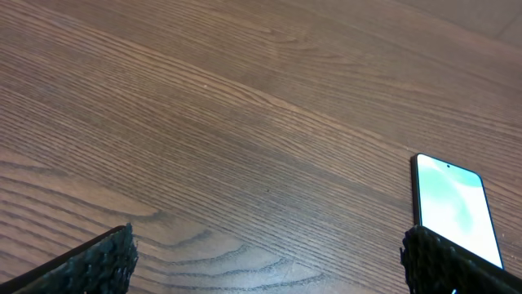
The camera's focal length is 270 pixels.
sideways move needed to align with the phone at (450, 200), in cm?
Roughly 18.6 centimetres right for the phone at (450, 200).
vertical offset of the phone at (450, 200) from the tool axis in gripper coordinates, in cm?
Shift 8.8 centimetres down.
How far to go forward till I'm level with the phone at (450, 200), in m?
Something like 0.138 metres.
